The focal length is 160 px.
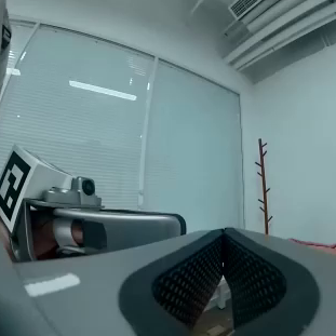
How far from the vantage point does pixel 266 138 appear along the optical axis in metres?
1.603

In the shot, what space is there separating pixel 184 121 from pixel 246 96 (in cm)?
98.6

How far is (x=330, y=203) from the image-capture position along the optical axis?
3.030 feet

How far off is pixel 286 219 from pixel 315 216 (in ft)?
1.015

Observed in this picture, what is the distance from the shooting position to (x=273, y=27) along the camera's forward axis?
97.0 centimetres

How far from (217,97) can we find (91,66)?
1.183 metres

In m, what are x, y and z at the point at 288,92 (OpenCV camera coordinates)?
(1.252, -0.825, 1.301)

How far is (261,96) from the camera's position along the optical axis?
1.670 m

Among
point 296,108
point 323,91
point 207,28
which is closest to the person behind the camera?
point 323,91

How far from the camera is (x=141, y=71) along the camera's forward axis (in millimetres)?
1264

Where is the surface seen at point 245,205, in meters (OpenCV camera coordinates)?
(0.796, 0.423, 1.580)

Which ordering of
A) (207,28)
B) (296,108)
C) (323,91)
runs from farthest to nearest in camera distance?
1. (207,28)
2. (296,108)
3. (323,91)

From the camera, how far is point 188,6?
1477 millimetres

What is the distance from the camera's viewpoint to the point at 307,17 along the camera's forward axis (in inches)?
28.37

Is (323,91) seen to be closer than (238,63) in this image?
Yes

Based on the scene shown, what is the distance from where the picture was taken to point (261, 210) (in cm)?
158.3

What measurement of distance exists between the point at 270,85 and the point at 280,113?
17.31 inches

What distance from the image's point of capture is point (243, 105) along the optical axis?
1676mm

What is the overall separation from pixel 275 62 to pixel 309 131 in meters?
1.043

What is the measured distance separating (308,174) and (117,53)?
78.50 inches

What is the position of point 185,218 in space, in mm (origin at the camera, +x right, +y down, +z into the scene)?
(127, 416, 1335)

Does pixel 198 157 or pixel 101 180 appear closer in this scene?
pixel 101 180

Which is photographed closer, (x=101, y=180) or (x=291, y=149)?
(x=101, y=180)
